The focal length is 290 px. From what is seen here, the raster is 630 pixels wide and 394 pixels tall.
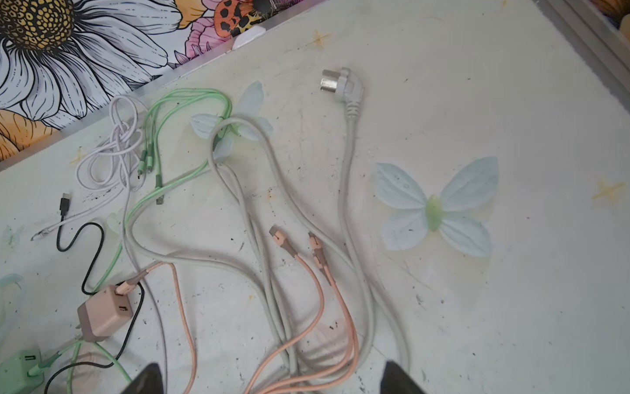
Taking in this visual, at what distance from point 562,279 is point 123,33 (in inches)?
21.02

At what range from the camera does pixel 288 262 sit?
0.290 meters

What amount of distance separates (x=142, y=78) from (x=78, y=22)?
104 millimetres

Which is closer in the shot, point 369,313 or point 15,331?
point 369,313

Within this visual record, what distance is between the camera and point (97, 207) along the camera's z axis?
35.7 cm

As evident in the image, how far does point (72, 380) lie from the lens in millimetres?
286

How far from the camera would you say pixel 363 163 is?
1.022 ft

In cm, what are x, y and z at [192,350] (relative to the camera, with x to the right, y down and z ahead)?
(-12.4, 14.5, 27.5)

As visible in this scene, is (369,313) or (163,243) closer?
(369,313)

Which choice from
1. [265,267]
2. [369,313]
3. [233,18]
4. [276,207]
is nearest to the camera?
[369,313]

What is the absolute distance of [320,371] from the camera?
25.3 cm

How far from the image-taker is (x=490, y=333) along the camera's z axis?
0.247 meters

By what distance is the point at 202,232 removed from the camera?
1.043 ft

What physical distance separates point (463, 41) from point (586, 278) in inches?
9.08

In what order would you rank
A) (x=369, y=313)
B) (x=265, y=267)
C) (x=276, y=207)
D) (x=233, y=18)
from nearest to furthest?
(x=369, y=313) → (x=265, y=267) → (x=276, y=207) → (x=233, y=18)

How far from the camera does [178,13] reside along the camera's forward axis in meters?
0.381

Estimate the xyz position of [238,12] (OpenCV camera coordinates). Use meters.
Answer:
(-0.110, -0.241, 0.412)

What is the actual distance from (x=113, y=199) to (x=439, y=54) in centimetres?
42.4

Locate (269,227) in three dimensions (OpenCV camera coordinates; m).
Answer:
(-0.050, 0.032, 0.306)

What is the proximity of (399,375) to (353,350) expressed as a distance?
0.187 meters

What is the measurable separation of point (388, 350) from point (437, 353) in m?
0.037

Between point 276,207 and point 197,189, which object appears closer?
point 276,207

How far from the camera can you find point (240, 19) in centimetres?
42.1
